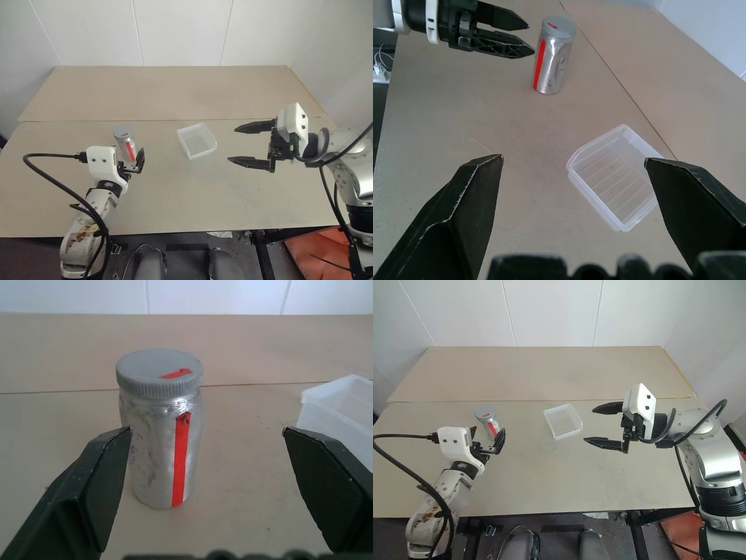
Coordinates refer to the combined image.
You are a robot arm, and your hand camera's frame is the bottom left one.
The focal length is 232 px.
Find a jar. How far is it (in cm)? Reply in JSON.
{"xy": [160, 434], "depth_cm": 14.1}
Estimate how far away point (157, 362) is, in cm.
13.9
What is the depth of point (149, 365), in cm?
13.7
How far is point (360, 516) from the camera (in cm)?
6.1
